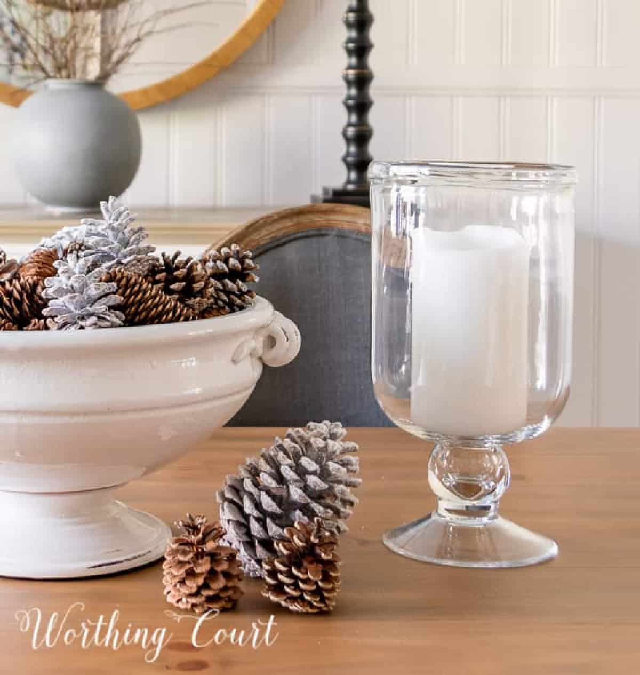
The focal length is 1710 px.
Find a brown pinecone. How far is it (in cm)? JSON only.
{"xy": [201, 568], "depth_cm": 110.3}
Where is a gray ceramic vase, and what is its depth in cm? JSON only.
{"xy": [76, 144], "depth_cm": 253.1}
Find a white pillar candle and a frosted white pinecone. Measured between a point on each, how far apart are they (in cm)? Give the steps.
White pillar candle: at (469, 330), depth ≈ 119.6 cm
Frosted white pinecone: at (289, 490), depth ≈ 117.0 cm
Gap in the image plane ≈ 16.6 cm
Depth gap = 119.6 - 117.0 = 2.6 cm
Distance = √(gap in the image plane² + depth gap²) = √(16.6² + 2.6²) = 16.8 cm
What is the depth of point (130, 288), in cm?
114.3
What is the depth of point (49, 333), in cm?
109.7
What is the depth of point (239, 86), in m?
2.896
